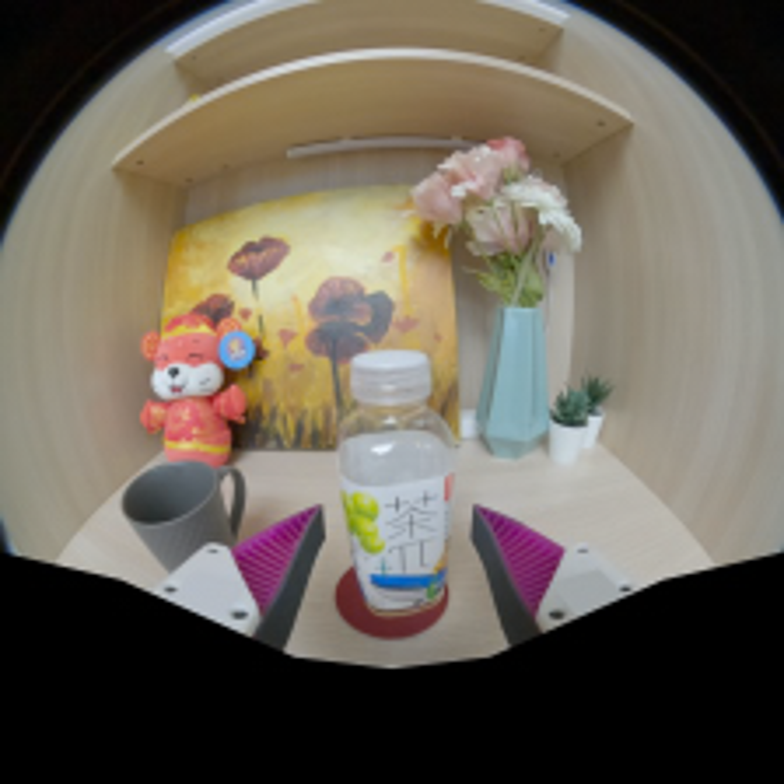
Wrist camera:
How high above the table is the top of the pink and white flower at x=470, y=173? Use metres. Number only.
0.389

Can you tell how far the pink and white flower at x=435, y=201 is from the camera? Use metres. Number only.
0.300

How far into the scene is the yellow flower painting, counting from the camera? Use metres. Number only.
0.408

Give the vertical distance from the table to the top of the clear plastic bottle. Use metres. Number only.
0.185

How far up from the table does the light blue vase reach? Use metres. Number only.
0.193

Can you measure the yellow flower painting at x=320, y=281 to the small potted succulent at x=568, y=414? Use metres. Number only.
0.392

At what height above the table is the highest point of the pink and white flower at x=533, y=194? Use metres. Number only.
0.365

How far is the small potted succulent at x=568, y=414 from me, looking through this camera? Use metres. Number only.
0.366

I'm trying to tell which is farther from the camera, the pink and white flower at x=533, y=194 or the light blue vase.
light blue vase

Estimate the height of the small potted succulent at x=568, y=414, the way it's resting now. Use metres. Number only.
0.095

